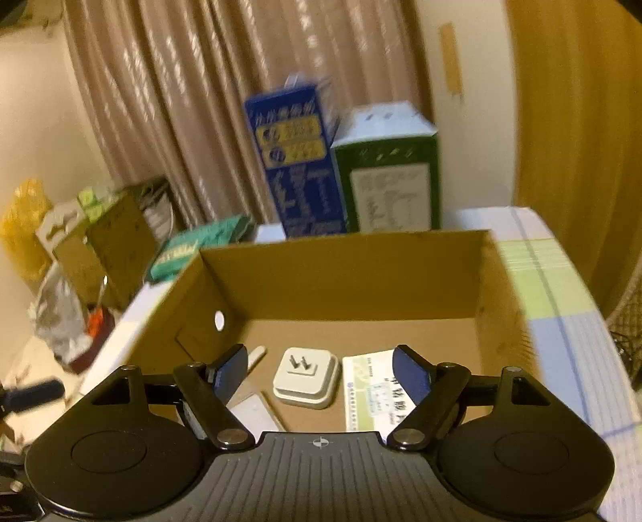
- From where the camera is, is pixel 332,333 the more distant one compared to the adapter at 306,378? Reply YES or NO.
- YES
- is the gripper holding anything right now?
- no, the jaws are open and empty
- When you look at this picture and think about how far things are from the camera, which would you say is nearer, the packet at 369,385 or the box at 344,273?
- the packet
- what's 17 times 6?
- 102
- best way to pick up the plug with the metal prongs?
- grip the sides of its body, avoid the prongs
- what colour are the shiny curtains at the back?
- They're a pinkish beige.
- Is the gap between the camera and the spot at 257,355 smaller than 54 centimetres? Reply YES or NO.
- YES
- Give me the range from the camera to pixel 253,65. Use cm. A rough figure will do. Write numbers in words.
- one hundred five centimetres
